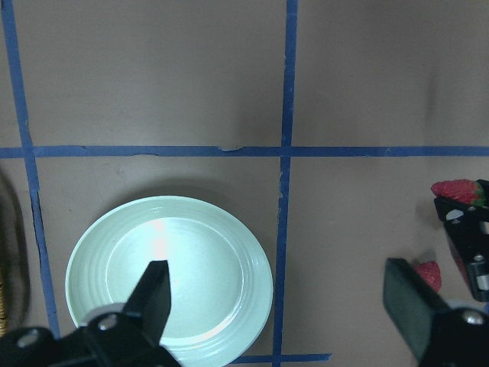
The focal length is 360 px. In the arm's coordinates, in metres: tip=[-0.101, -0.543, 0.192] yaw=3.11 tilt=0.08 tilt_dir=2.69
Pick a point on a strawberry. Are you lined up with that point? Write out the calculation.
Strawberry: pixel (466, 191)
Going straight down, the gripper lands at: (251, 175)
Error right in the picture ≈ 0.160 m
Error up in the picture ≈ 0.001 m
Picture right, in the arm's axes = (cos(yaw), sin(yaw)) = (cos(3.11), sin(3.11)) = (-1.000, 0.032)
Picture up, in the arm's axes = (-sin(yaw), cos(yaw)) = (-0.032, -1.000)
Move = error right × picture right + error up × picture up = 0.160 × (-1.000, 0.032) + 0.001 × (-0.032, -1.000) = (-0.160, 0.004) m
Target = tip + move = (-0.101, -0.543) + (-0.160, 0.004) = (-0.261, -0.539) m
Length of the move = √((-0.160)² + 0.004²) = 0.160 m
Lined up (within 0.02 m)? 0.160 ≥ 0.02, so no
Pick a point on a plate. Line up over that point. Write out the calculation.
Plate: pixel (221, 286)
Going straight down, the gripper lands at: (251, 175)
Error right in the picture ≈ -0.033 m
Error up in the picture ≈ -0.114 m
Picture right, in the arm's axes = (cos(yaw), sin(yaw)) = (cos(3.11), sin(3.11)) = (-1.000, 0.032)
Picture up, in the arm's axes = (-sin(yaw), cos(yaw)) = (-0.032, -1.000)
Move = error right × picture right + error up × picture up = -0.033 × (-1.000, 0.032) + (-0.114) × (-0.032, -1.000) = (0.037, 0.113) m
Target = tip + move = (-0.101, -0.543) + (0.037, 0.113) = (-0.064, -0.430) m
Length of the move = √(0.037² + 0.113²) = 0.119 m
Lined up to begin with (within 0.02 m)? 0.119 ≥ 0.02, so no
